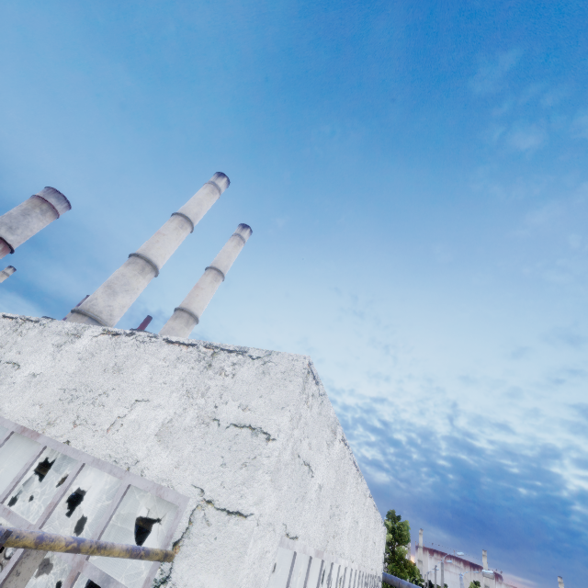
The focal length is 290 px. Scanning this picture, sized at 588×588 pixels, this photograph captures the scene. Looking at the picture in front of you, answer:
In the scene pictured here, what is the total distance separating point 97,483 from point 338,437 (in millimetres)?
6925

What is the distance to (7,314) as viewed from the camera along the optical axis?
1059 cm

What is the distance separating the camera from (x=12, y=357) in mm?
8656

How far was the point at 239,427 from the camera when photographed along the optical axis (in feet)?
17.2

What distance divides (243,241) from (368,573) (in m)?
32.0

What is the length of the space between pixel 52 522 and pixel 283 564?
43.9m

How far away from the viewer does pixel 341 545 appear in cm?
916

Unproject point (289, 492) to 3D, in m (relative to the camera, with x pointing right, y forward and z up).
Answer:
(-0.07, 5.25, -3.55)

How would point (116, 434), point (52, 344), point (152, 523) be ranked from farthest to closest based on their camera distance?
point (52, 344)
point (116, 434)
point (152, 523)

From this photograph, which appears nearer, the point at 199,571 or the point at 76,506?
the point at 199,571

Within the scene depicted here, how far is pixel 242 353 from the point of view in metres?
6.39

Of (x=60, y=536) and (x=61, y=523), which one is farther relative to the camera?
(x=61, y=523)

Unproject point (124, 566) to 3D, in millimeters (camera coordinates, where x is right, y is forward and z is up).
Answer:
(-5545, 9617, -8911)

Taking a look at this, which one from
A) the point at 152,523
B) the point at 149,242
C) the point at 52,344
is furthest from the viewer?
the point at 149,242

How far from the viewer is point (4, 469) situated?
13.1m

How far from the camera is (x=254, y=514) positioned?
14.0 feet

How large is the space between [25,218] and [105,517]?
70948 mm

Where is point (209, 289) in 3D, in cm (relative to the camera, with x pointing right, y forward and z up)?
(-910, 3147, 44)

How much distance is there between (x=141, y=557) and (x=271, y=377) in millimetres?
3050

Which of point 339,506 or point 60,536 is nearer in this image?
point 60,536

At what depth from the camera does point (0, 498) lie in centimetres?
563

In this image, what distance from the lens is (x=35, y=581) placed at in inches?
183

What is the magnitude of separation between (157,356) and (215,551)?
4.22m
